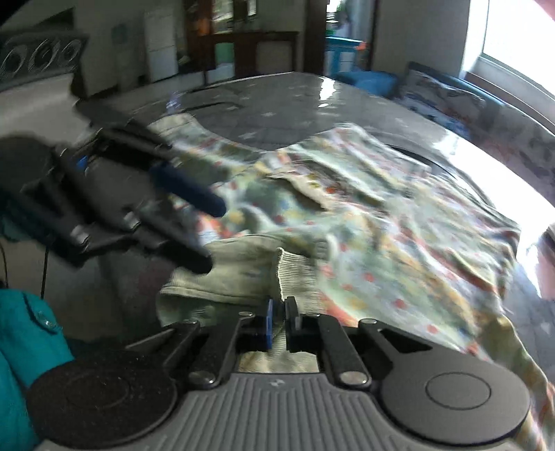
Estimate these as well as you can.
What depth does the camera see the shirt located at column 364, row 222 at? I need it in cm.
24.2 cm.
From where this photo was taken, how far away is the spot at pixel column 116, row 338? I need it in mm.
165 mm.
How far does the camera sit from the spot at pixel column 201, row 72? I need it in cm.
359.8 cm.
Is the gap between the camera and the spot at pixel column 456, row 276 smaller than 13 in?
Yes.
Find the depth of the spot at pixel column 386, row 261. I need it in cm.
21.4 cm.
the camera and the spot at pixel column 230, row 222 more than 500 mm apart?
No.
